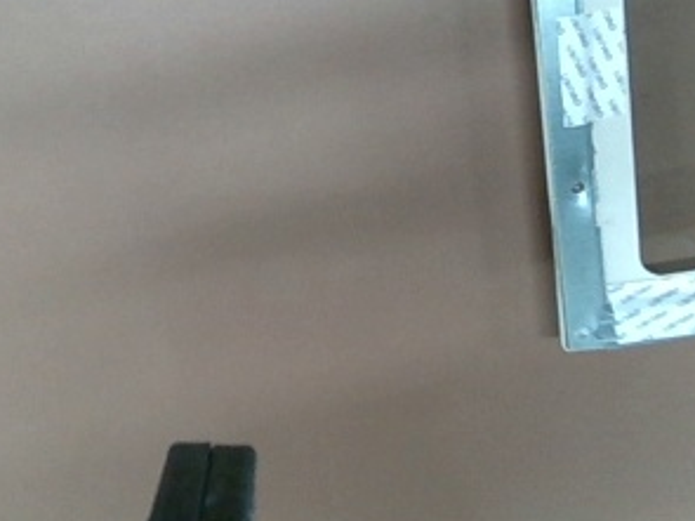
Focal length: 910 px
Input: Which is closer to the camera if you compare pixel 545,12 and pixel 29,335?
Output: pixel 545,12
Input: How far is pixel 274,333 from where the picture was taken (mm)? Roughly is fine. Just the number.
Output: 485
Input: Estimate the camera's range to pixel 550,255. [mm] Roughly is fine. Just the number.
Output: 486
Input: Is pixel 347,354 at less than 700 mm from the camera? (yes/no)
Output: yes
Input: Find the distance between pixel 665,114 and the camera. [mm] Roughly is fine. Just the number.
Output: 467
